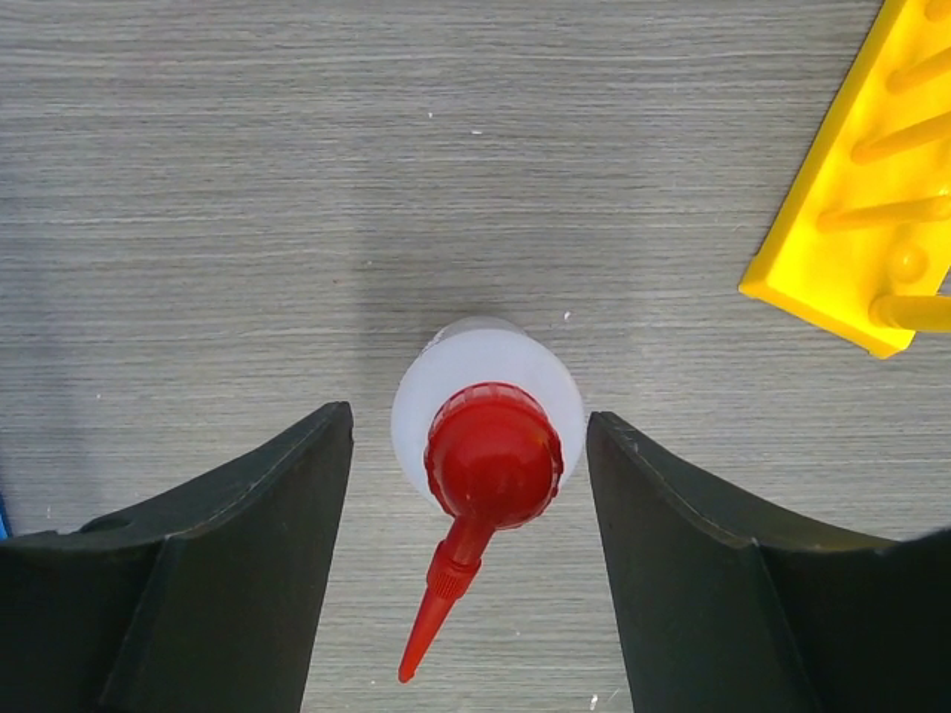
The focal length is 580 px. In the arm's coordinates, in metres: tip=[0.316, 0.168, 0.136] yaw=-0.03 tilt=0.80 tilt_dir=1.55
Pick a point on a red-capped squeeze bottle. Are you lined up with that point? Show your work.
Red-capped squeeze bottle: at (486, 407)
Going straight down, the gripper lands at: (466, 426)
Offset right in the picture ~ 0.006 m
Offset up in the picture ~ 0.007 m
Picture right, in the arm's axes = (cos(yaw), sin(yaw)) = (cos(-0.03), sin(-0.03)) = (1.000, -0.030)
Picture up, in the arm's axes = (-sin(yaw), cos(yaw)) = (0.030, 1.000)
Move = offset right * picture right + offset up * picture up = 0.006 * (1.000, -0.030) + 0.007 * (0.030, 1.000) = (0.006, 0.007) m
Target = tip + move = (0.316, 0.168) + (0.006, 0.007) = (0.322, 0.175) m
Length of the move = sqrt(0.006**2 + 0.007**2) = 0.009 m
Lined up (within 0.02 m)? 0.009 < 0.02, so yes
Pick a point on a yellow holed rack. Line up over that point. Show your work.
Yellow holed rack: at (853, 259)
Going straight down, the gripper lands at: (466, 426)
Offset right in the picture ~ 0.166 m
Offset up in the picture ~ 0.054 m
Picture right, in the arm's axes = (cos(yaw), sin(yaw)) = (cos(-0.03), sin(-0.03)) = (1.000, -0.030)
Picture up, in the arm's axes = (-sin(yaw), cos(yaw)) = (0.030, 1.000)
Move = offset right * picture right + offset up * picture up = 0.166 * (1.000, -0.030) + 0.054 * (0.030, 1.000) = (0.168, 0.049) m
Target = tip + move = (0.316, 0.168) + (0.168, 0.049) = (0.484, 0.217) m
Length of the move = sqrt(0.168**2 + 0.049**2) = 0.175 m
Lined up already (within 0.02 m)? 0.175 >= 0.02, so no
